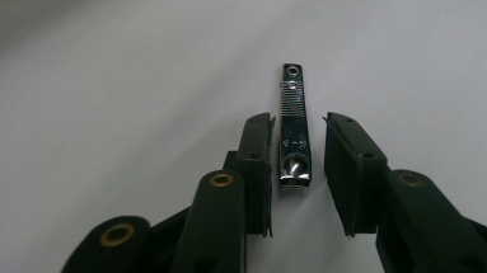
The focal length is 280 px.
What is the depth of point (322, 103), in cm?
12.6
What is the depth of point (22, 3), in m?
0.133
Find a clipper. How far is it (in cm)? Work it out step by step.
Position in the image: (294, 149)
Opposite edges: (281, 125), (307, 125)
Span in the image = 307 − 281 = 26 px
Actual span ≈ 1.0 cm
Distance = focal length × actual span ÷ span in the image = 280 × 1.0 ÷ 26 = 10.8 cm
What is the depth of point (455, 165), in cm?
12.1
